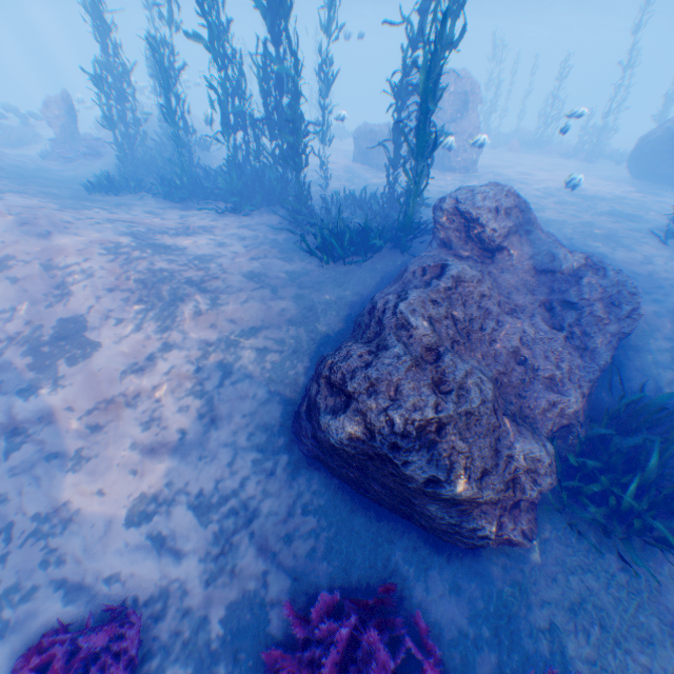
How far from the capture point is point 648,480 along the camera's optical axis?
4660 millimetres

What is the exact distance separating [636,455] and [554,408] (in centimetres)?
124

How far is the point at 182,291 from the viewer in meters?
6.77

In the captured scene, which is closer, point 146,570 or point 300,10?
point 146,570

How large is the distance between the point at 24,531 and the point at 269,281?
17.7 ft

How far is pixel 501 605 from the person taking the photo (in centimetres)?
395

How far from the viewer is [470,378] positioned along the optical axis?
4277 millimetres

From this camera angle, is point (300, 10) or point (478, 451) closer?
point (478, 451)

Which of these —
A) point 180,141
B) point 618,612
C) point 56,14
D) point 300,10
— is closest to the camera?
point 618,612

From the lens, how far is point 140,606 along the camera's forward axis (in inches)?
165

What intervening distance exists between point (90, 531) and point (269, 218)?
881cm

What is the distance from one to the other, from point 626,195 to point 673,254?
7666mm

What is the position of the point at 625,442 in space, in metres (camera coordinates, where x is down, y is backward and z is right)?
(1.56, -4.97, 4.25)

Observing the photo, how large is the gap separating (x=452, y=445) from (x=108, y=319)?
624 centimetres

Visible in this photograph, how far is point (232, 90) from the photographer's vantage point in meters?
10.9

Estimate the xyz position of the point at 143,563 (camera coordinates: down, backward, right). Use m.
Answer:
(2.95, -4.38, -2.51)

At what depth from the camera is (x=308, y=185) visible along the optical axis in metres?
9.55

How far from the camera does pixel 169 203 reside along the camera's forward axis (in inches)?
453

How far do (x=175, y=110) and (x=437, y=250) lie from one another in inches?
381

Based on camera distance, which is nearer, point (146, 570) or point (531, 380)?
point (146, 570)

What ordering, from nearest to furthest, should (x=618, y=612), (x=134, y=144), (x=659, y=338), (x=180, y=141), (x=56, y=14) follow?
(x=618, y=612)
(x=659, y=338)
(x=180, y=141)
(x=134, y=144)
(x=56, y=14)

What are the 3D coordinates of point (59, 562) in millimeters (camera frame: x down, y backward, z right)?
(2870, -4281, -3525)

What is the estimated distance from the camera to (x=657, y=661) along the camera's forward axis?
3516mm
